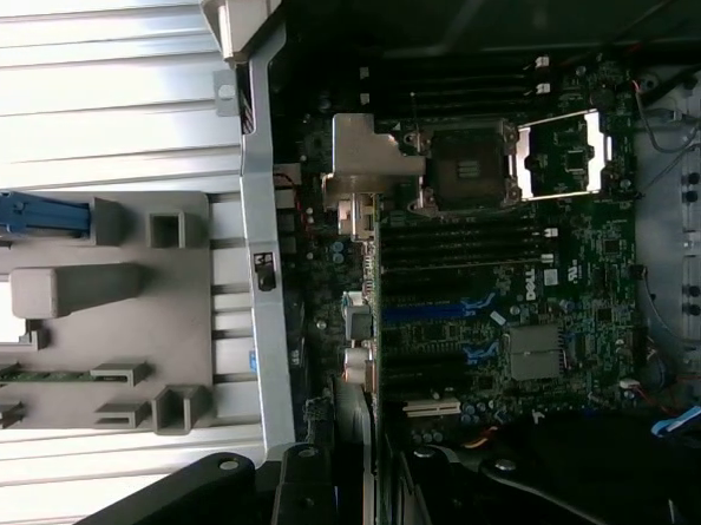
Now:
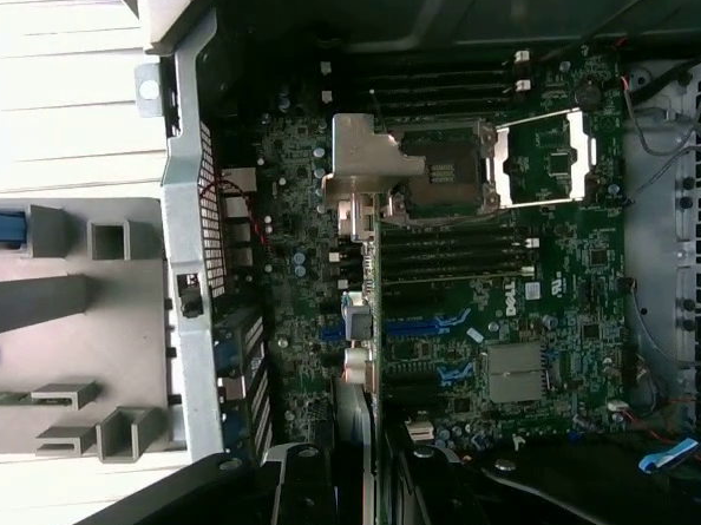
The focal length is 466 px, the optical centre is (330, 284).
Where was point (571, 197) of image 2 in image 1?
[588, 190]
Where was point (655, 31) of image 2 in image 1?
[664, 39]
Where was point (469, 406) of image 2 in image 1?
[492, 384]
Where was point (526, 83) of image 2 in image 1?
[546, 86]
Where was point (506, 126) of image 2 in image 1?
[528, 126]
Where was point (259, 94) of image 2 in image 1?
[301, 96]
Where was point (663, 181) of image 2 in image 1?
[671, 176]
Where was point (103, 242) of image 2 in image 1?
[158, 231]
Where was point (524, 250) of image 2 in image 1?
[543, 239]
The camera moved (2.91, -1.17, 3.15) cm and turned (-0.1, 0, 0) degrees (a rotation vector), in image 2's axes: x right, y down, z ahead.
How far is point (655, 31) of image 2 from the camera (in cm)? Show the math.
Match in image 1: (664, 39)
Lens distortion: small
With the camera's turn undone = (664, 39) rotated by (0.1, 0, 0) degrees = (664, 38)
Parallax in x = 664 - 655 = 9 px, too small to triangulate
Estimated depth ≈ 33.4 cm
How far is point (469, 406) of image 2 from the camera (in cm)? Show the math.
Match in image 1: (492, 384)
Lens distortion: small
With the camera's turn undone = (492, 384) rotated by (0.1, 0, 0) degrees = (492, 383)
Parallax in x = 492 - 469 = 23 px
Pixels from centre = 492 - 330 = 162 px
Depth = (focal length · move right - pixels from centre · move ahead) / parallax = (466 · 2.91 - 162 · 3.15) / 23 = (1356.06 - 510.3) / 23 = 845.76 / 23 = 36.8 cm
